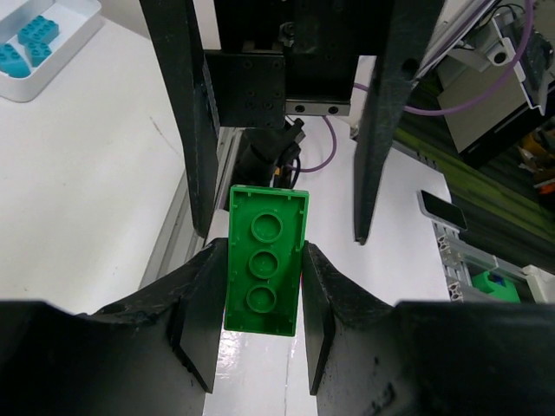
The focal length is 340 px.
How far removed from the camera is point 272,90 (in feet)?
0.601

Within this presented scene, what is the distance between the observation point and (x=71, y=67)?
55.7 centimetres

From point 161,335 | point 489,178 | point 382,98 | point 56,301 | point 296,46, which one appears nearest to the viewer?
point 161,335

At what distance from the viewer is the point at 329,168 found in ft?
2.394

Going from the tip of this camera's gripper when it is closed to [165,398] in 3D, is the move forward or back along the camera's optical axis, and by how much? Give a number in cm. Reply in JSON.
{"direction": "back", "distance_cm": 7.8}

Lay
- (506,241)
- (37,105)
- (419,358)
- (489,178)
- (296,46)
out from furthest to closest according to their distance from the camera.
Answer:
(489,178)
(506,241)
(37,105)
(296,46)
(419,358)

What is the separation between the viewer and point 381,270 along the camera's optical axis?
638mm

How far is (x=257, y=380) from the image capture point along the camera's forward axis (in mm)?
425

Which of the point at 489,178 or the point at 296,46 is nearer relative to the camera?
the point at 296,46

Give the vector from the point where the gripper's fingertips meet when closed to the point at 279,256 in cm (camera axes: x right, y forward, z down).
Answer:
(0.7, -0.6, 0.3)

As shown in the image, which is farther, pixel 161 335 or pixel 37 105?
pixel 37 105

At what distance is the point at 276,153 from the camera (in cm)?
50.2

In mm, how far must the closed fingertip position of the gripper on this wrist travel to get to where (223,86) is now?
94

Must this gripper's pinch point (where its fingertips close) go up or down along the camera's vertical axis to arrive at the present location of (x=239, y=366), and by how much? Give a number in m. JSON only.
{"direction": "down", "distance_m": 0.177}

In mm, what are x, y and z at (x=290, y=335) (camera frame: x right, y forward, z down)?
(6, 149, 55)

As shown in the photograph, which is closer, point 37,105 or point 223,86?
point 223,86

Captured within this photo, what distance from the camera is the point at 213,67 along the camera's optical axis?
0.175m

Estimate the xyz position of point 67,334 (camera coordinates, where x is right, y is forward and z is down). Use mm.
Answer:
(-25, 40, 15)

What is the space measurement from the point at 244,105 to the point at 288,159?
0.322m

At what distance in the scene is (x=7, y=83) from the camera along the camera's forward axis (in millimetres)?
453

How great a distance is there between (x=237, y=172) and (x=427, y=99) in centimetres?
368.0

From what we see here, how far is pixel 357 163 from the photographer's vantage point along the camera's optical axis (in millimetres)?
170

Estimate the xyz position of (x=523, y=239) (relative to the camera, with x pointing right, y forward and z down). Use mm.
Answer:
(2134, 2923, 247)

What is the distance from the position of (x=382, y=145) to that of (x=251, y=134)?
37.9 centimetres

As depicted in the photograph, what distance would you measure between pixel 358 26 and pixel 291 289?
0.401 feet

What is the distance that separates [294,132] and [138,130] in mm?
260

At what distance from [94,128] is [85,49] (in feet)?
0.612
